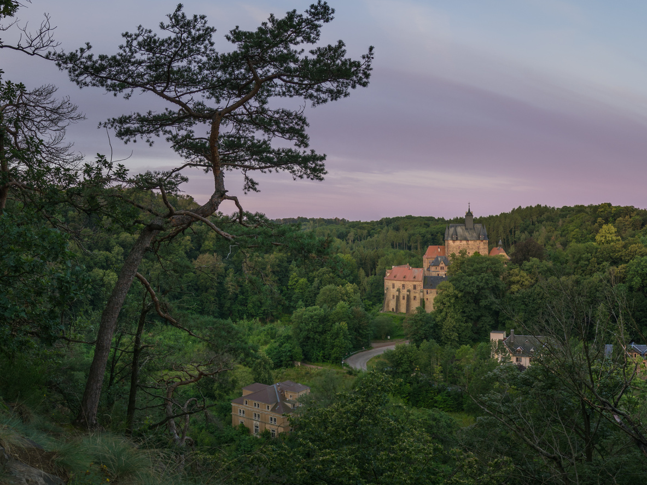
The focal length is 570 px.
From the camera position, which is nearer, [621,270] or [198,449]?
[198,449]

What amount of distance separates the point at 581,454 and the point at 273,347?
37414 millimetres

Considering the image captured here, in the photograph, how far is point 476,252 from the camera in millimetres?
63729

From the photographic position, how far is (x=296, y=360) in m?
49.3

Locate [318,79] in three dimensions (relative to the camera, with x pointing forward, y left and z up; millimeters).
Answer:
(8850, 69, 2507)

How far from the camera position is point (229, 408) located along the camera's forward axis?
29.3 m

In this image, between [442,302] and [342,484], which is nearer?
[342,484]

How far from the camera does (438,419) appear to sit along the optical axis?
23.4 metres

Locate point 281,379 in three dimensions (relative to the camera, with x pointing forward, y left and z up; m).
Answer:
(41.39, 2.92, -9.87)

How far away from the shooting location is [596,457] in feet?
41.6

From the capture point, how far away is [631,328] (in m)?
9.95

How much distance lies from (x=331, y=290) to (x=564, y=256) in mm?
26771

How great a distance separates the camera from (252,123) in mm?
9872

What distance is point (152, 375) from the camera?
1415 centimetres

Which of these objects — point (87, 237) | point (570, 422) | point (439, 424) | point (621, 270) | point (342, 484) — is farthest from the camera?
point (621, 270)

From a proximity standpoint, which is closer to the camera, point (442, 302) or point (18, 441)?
point (18, 441)

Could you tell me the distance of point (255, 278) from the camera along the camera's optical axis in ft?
30.5

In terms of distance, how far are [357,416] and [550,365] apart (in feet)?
10.4

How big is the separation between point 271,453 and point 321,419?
145cm

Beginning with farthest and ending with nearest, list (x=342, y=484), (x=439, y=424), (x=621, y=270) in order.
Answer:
(x=621, y=270), (x=439, y=424), (x=342, y=484)

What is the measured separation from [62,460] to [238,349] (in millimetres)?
8093

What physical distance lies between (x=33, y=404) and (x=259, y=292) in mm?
3528

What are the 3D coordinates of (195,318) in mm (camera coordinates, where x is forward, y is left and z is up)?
(12767, 2802, -1685)
